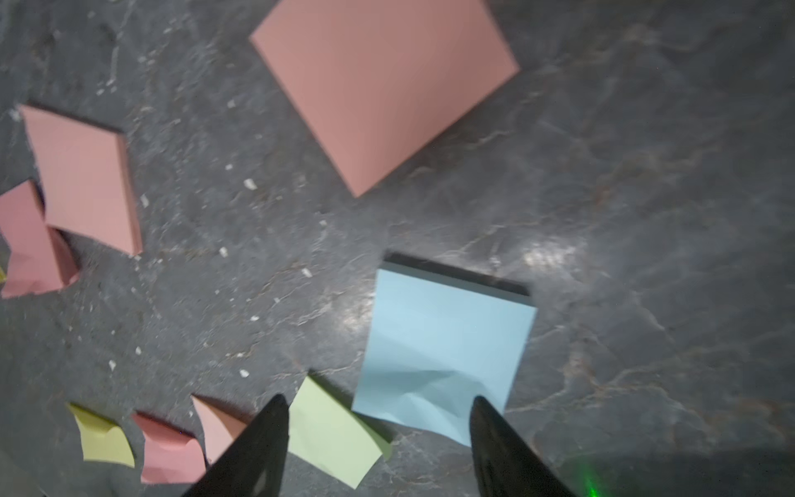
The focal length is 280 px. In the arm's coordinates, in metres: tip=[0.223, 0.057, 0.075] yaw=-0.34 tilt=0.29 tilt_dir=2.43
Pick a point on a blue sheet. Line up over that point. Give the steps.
Blue sheet: at (451, 328)
Going straight down, the gripper lands at: (415, 308)
Error right in the picture ≈ 0.020 m
Error up in the picture ≈ -0.008 m
Picture right, in the arm's axes = (cos(yaw), sin(yaw)) = (cos(-0.34), sin(-0.34)) = (0.943, -0.333)
Picture up, in the arm's axes = (-sin(yaw), cos(yaw)) = (0.333, 0.943)
Move = error right * picture right + error up * picture up = 0.020 * (0.943, -0.333) + (-0.008) * (0.333, 0.943) = (0.016, -0.014) m
New position = tip + move = (0.223, 0.057) + (0.016, -0.014) = (0.239, 0.043) m
Length of the move = sqrt(0.016^2 + (-0.014)^2) = 0.021 m
Lined up before the move (within 0.02 m)? 0.021 >= 0.02, so no
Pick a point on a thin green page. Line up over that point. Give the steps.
Thin green page: at (332, 439)
Going straight down, the gripper lands at: (415, 308)
Error right in the picture ≈ -0.060 m
Error up in the picture ≈ -0.124 m
Picture right, in the arm's axes = (cos(yaw), sin(yaw)) = (cos(-0.34), sin(-0.34)) = (0.943, -0.333)
Picture up, in the arm's axes = (-sin(yaw), cos(yaw)) = (0.333, 0.943)
Move = error right * picture right + error up * picture up = -0.060 * (0.943, -0.333) + (-0.124) * (0.333, 0.943) = (-0.098, -0.097) m
New position = tip + move = (0.223, 0.057) + (-0.098, -0.097) = (0.125, -0.040) m
Length of the move = sqrt((-0.098)^2 + (-0.097)^2) = 0.138 m
Lined up before the move (within 0.02 m)? 0.138 >= 0.02, so no
